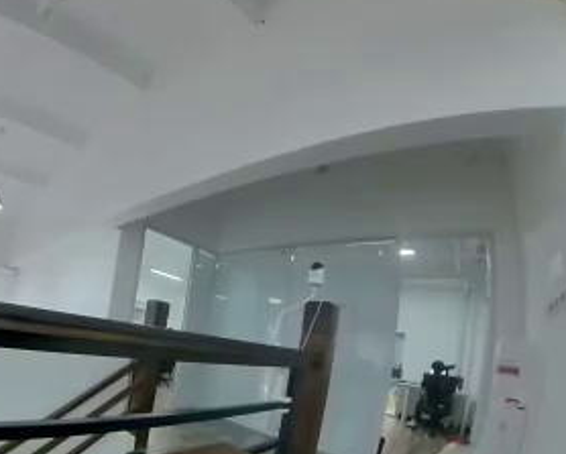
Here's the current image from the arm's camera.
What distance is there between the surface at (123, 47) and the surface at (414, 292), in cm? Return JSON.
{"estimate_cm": 407.9}
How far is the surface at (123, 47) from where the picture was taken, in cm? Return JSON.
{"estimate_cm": 291.3}
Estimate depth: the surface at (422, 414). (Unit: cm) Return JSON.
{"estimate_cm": 343.5}
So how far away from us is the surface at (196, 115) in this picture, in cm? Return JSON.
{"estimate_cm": 272.1}
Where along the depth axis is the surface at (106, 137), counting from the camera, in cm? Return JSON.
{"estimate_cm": 359.5}
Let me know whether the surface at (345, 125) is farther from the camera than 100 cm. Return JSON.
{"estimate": true}
